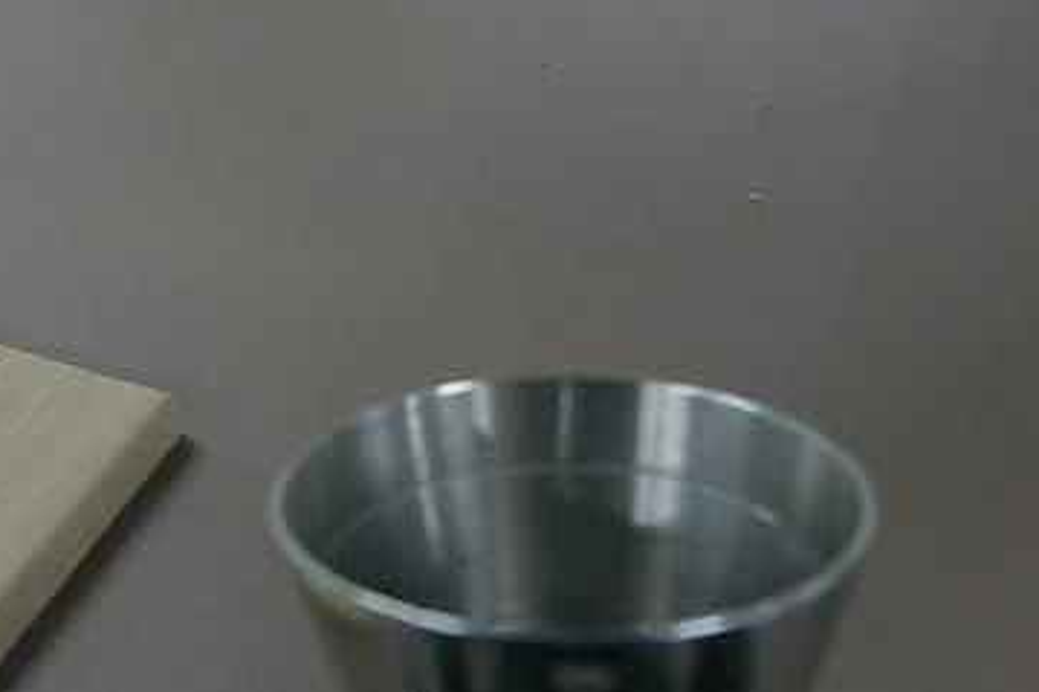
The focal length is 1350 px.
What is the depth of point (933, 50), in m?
0.537
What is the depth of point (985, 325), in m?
0.409
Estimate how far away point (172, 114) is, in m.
0.559
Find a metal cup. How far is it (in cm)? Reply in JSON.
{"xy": [574, 586], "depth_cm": 12.5}
